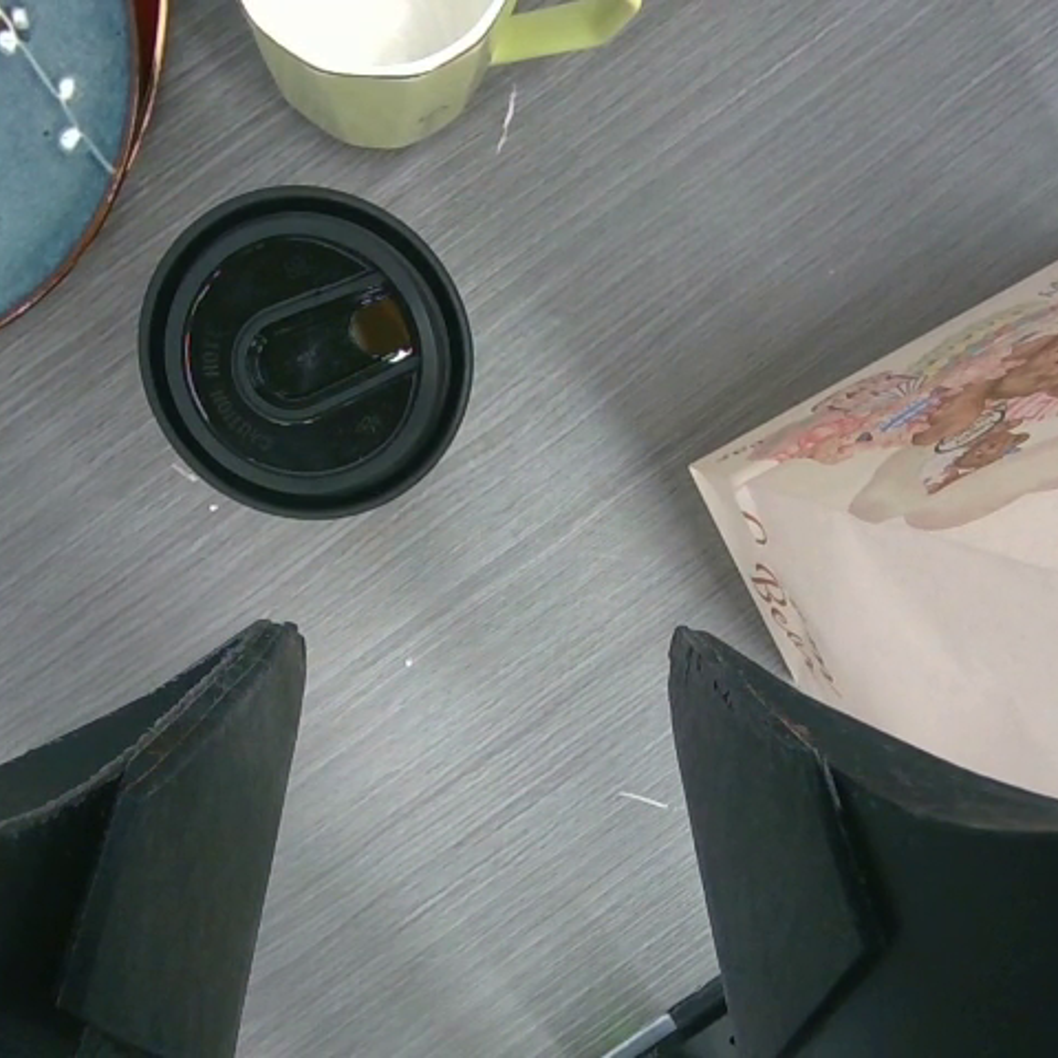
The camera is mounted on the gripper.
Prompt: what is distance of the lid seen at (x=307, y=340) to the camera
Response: Approximately 22.4 centimetres

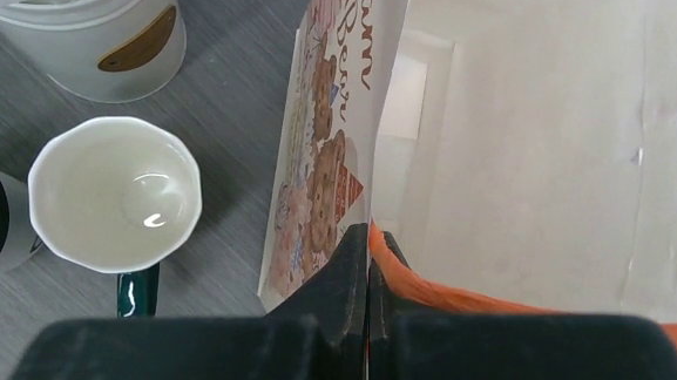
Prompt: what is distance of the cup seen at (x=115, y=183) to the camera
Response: Approximately 24.4 centimetres

